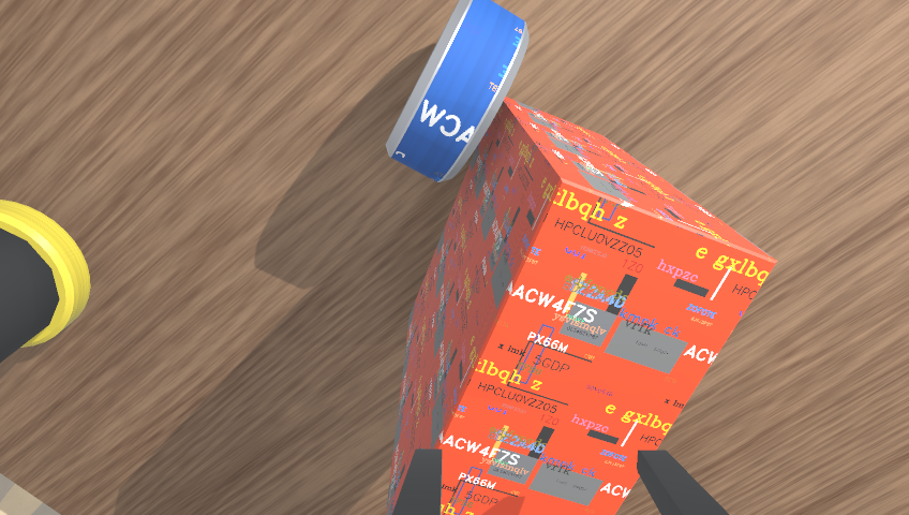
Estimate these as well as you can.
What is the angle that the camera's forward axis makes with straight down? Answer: 22°
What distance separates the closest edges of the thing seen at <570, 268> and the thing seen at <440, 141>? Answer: 0.3 inches
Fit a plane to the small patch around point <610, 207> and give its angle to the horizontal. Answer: 1°
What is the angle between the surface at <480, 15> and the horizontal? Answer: 53°
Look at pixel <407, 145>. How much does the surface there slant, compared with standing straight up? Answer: 49°
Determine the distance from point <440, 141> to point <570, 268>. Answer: 4.4 inches
